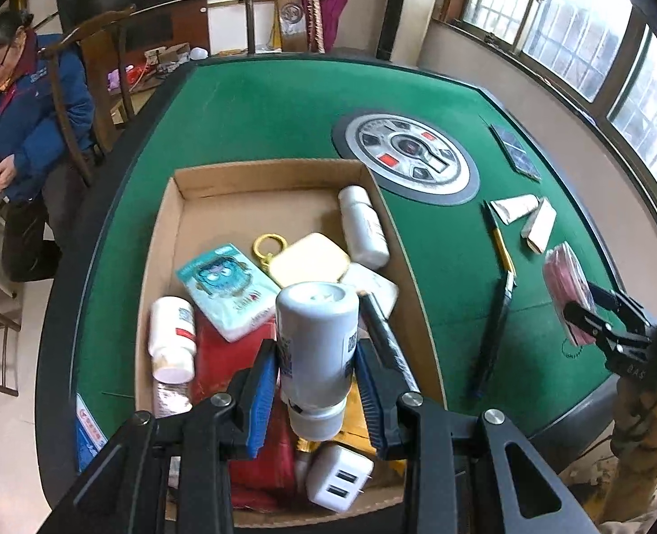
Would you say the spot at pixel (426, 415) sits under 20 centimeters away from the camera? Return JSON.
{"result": true}
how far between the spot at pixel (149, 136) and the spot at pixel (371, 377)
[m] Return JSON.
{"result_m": 0.45}
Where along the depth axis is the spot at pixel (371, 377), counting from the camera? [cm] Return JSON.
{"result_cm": 9}
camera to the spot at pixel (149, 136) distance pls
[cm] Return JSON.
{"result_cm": 33}
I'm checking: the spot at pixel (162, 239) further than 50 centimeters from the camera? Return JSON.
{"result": false}
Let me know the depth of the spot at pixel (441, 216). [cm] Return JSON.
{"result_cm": 31}
